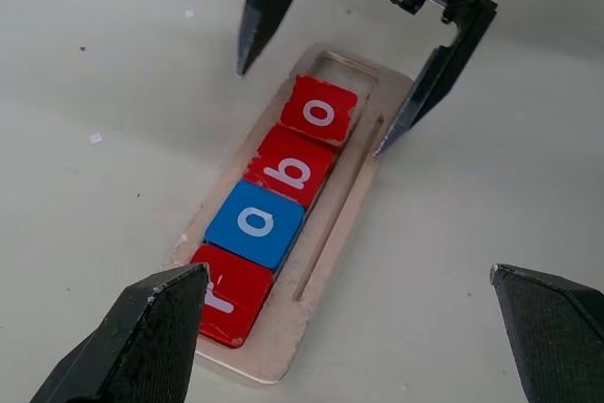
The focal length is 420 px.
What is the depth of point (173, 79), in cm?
20.6
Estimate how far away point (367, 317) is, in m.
0.164
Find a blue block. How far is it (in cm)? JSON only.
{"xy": [256, 223], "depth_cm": 16.5}
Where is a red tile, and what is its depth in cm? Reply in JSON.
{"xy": [240, 283], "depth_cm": 15.5}
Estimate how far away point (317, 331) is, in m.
0.158
